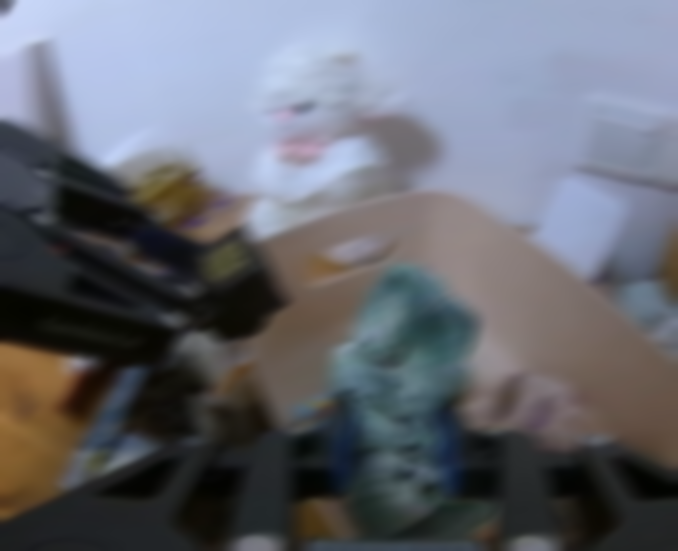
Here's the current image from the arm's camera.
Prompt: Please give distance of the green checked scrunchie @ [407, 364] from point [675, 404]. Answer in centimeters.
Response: Around 19.4 cm.

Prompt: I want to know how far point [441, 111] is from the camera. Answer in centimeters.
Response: Around 49.4 cm.

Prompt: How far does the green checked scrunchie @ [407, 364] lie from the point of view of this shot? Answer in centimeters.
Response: Around 13.5 cm.

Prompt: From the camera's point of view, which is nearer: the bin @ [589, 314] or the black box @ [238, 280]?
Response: The black box.

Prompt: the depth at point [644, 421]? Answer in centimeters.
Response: Around 23.6 cm.

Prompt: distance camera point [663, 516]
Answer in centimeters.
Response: Around 5.0 cm.

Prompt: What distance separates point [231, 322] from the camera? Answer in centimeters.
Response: Around 18.9 cm.

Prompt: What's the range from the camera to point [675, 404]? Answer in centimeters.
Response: Around 21.1 cm.

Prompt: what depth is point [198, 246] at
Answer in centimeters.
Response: Around 21.0 cm.

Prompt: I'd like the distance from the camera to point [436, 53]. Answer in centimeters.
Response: Around 45.4 cm.

